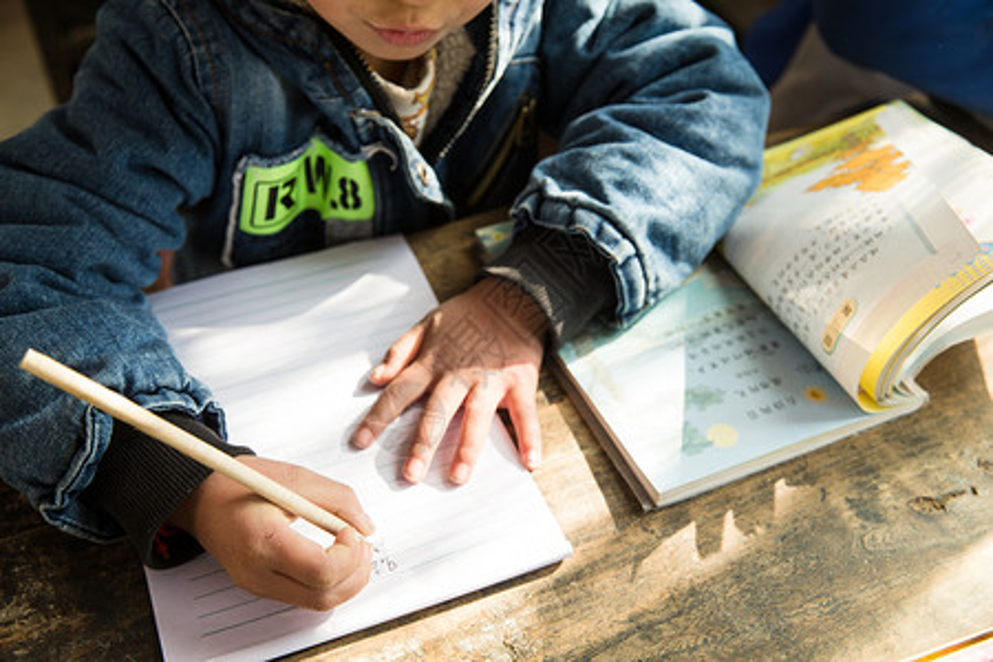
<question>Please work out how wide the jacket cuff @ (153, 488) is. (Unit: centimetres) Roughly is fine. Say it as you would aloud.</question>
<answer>Seven centimetres.</answer>
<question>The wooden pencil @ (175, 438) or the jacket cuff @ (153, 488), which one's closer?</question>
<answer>The wooden pencil.</answer>
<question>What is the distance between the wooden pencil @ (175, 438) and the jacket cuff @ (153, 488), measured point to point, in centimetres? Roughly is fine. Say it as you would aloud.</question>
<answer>Nine centimetres.</answer>
